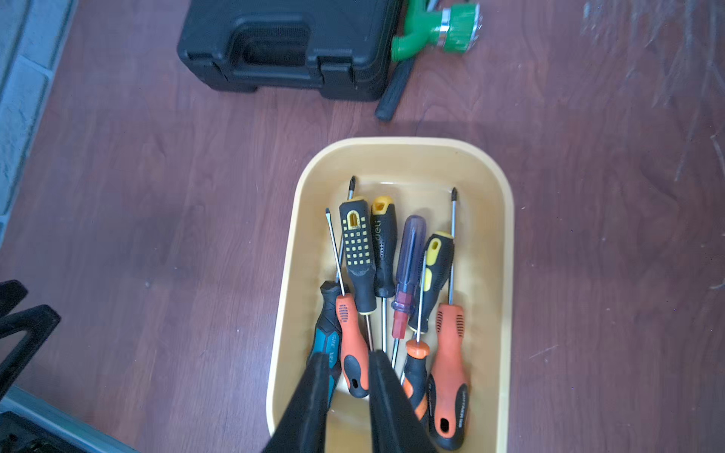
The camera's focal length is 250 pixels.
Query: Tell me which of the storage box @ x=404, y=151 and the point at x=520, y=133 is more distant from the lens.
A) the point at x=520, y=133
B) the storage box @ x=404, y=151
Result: A)
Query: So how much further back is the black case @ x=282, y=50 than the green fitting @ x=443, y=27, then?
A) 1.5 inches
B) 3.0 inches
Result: A)
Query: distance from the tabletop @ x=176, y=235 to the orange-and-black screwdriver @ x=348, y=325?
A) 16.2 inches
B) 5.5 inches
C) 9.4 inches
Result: C)
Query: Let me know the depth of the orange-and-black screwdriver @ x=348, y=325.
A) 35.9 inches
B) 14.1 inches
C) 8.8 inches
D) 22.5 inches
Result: C)
